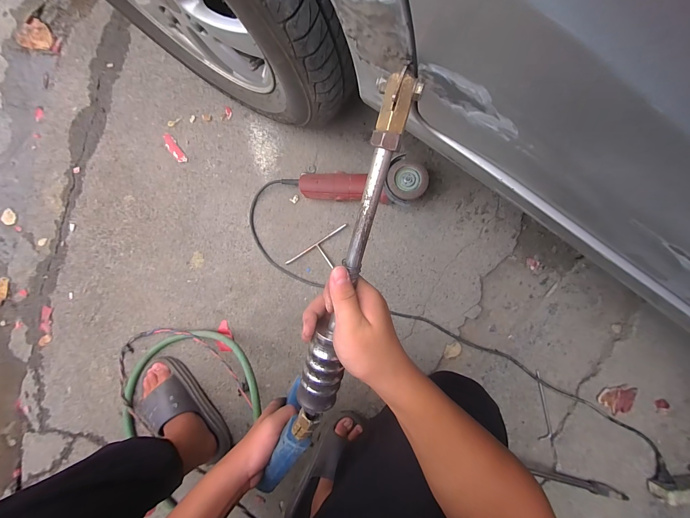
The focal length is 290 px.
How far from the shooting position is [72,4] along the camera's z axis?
719mm

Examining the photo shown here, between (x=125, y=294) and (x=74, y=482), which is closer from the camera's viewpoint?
(x=74, y=482)

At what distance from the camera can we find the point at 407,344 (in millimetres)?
713

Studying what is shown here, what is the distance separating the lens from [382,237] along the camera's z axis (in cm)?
73.1

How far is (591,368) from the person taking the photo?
0.718m

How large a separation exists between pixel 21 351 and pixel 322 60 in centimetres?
94.6

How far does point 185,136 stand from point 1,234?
20.20 inches

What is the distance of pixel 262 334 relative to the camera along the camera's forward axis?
73.0 cm

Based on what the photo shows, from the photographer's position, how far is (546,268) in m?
0.739

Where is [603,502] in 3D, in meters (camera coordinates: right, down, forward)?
(0.602, 0.568, 0.682)

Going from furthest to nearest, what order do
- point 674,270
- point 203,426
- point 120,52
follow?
point 120,52 > point 203,426 > point 674,270

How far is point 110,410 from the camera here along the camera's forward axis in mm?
700

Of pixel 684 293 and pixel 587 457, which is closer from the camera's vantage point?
pixel 684 293

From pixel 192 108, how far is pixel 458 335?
87.3 centimetres

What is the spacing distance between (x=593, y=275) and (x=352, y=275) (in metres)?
0.757

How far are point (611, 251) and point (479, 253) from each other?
0.401 meters

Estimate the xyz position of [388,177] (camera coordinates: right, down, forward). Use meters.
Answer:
(0.094, -0.178, 0.639)

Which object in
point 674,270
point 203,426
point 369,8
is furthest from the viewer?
point 203,426

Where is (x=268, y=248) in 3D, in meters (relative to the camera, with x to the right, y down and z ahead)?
(-0.193, -0.027, 0.739)

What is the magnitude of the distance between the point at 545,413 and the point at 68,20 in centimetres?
150.8

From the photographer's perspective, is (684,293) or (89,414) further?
(89,414)

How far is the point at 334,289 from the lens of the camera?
0.273 meters

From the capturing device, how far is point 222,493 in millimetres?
362
